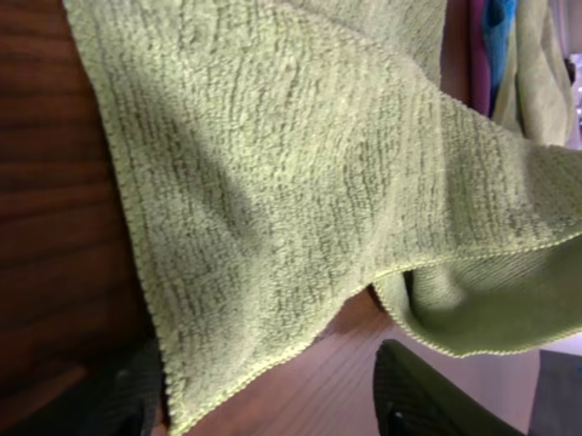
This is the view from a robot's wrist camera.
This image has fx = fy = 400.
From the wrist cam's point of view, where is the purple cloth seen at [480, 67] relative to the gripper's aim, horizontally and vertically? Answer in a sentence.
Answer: That's 20.5 centimeters to the right and 3.9 centimeters up.
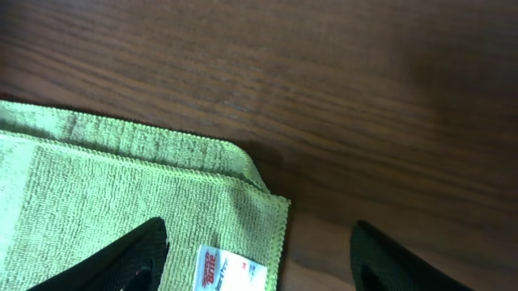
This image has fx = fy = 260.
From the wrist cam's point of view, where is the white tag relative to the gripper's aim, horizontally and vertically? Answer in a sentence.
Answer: That's 1.5 centimeters to the left and 4.6 centimeters down.
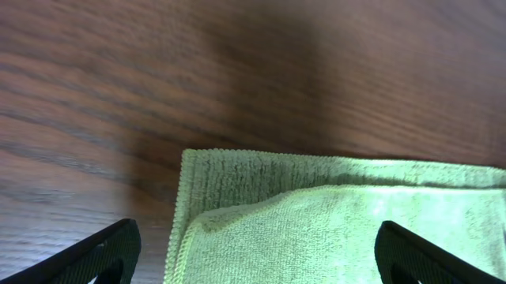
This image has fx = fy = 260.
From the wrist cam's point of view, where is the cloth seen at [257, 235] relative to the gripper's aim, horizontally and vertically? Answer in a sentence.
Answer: That's 0.2 centimeters to the right and 4.4 centimeters down.
